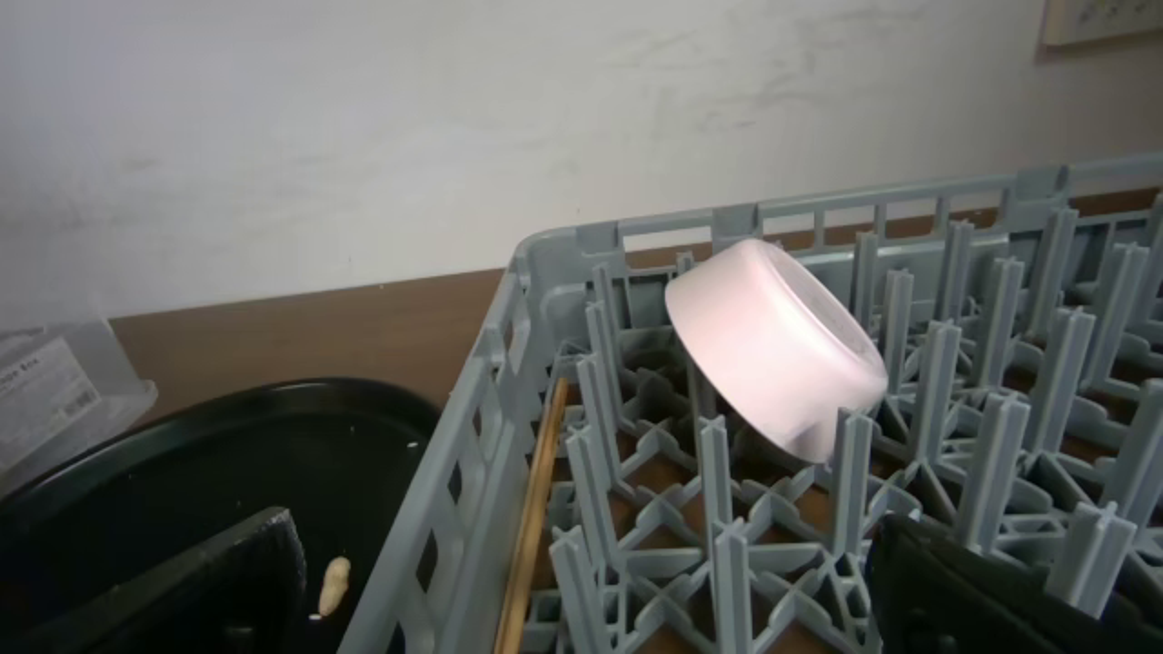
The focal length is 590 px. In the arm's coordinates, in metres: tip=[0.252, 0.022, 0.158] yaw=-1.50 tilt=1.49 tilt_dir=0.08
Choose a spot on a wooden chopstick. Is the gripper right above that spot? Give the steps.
Wooden chopstick: pixel (515, 605)
Where the gripper would land: below the picture
Error right in the picture: about -0.052 m
Error up in the picture: about 0.093 m
Picture right, in the arm's axes = (cos(yaw), sin(yaw)) = (cos(-1.50), sin(-1.50)) = (0.071, -0.997)
Picture up, in the arm's axes = (-sin(yaw), cos(yaw)) = (0.997, 0.071)
Move = error right * picture right + error up * picture up = -0.052 * (0.071, -0.997) + 0.093 * (0.997, 0.071) = (0.089, 0.058) m
New position = tip + move = (0.252, 0.022) + (0.089, 0.058) = (0.341, 0.080) m
Length of the move = sqrt(0.089^2 + 0.058^2) = 0.106 m
Lined up (within 0.02 m)? 0.106 >= 0.02, so no
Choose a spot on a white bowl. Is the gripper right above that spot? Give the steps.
White bowl: pixel (785, 355)
Where the gripper would land: below the picture
Error right in the picture: about 0.078 m
Error up in the picture: about 0.150 m
Picture right, in the arm's axes = (cos(yaw), sin(yaw)) = (cos(-1.50), sin(-1.50)) = (0.071, -0.997)
Picture up, in the arm's axes = (-sin(yaw), cos(yaw)) = (0.997, 0.071)
Move = error right * picture right + error up * picture up = 0.078 * (0.071, -0.997) + 0.150 * (0.997, 0.071) = (0.155, -0.067) m
New position = tip + move = (0.252, 0.022) + (0.155, -0.067) = (0.407, -0.045) m
Length of the move = sqrt(0.155^2 + (-0.067)^2) = 0.169 m
Lined up (within 0.02 m)? 0.169 >= 0.02, so no
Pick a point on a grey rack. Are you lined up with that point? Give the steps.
Grey rack: pixel (1007, 307)
Where the gripper would land: below the picture
Error right in the picture: about 0.216 m
Error up in the picture: about 0.214 m
Picture right, in the arm's axes = (cos(yaw), sin(yaw)) = (cos(-1.50), sin(-1.50)) = (0.071, -0.997)
Picture up, in the arm's axes = (-sin(yaw), cos(yaw)) = (0.997, 0.071)
Move = error right * picture right + error up * picture up = 0.216 * (0.071, -0.997) + 0.214 * (0.997, 0.071) = (0.229, -0.200) m
New position = tip + move = (0.252, 0.022) + (0.229, -0.200) = (0.481, -0.178) m
Length of the move = sqrt(0.229^2 + (-0.200)^2) = 0.304 m
Lined up (within 0.02 m)? 0.304 >= 0.02, so no
